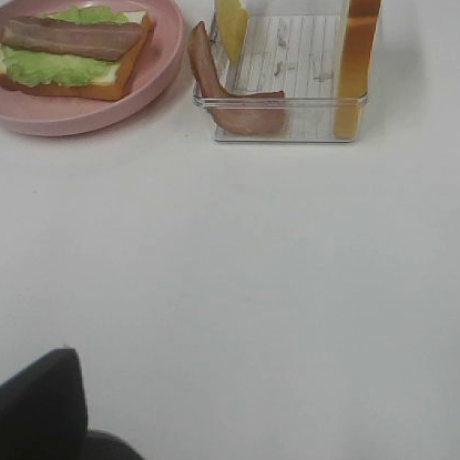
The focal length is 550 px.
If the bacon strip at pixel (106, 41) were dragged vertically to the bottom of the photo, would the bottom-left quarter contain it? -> Yes.
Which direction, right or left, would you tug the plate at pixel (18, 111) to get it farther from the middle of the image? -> Left.
